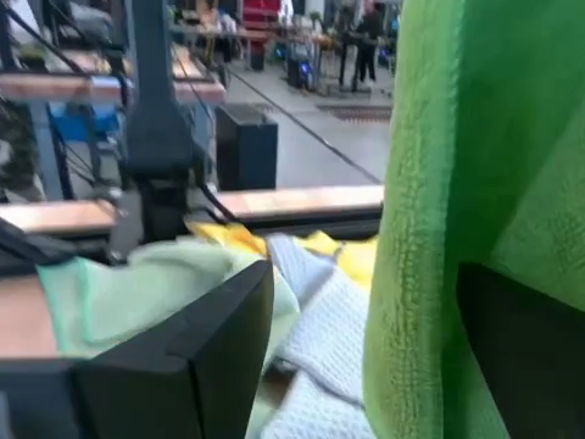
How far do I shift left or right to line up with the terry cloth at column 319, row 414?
Left: 0.015 metres

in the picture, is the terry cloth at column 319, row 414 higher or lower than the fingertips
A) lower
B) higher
A) lower

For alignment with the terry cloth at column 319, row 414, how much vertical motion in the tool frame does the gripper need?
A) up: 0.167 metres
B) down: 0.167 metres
B) down: 0.167 metres

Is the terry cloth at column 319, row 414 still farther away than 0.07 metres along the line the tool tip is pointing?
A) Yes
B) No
A) Yes

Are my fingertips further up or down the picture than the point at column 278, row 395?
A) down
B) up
B) up

